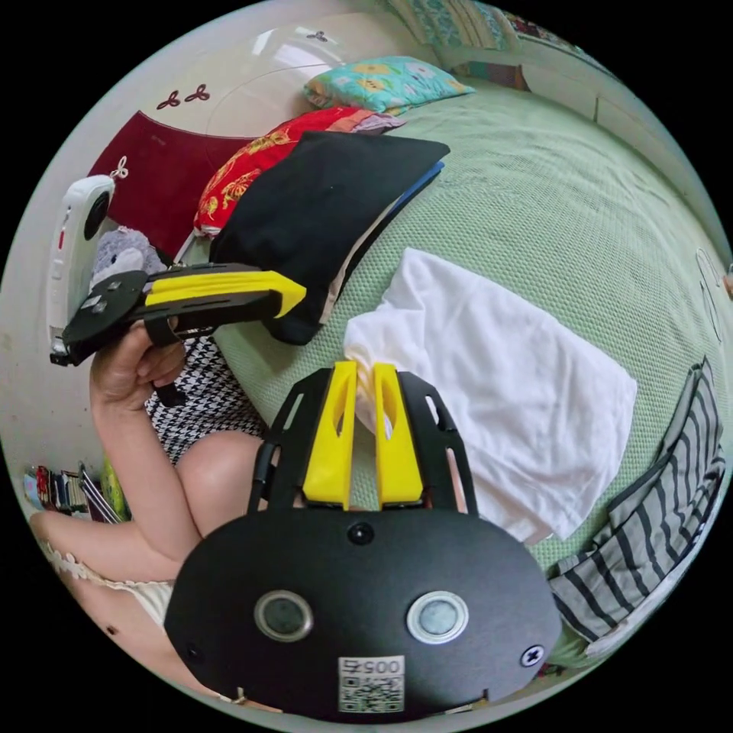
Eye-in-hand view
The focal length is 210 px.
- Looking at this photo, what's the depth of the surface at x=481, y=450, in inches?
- It's roughly 6.1 inches from the lens.
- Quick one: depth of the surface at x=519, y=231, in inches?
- Approximately 7.0 inches.
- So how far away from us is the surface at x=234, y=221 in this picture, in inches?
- It's 8.5 inches away.
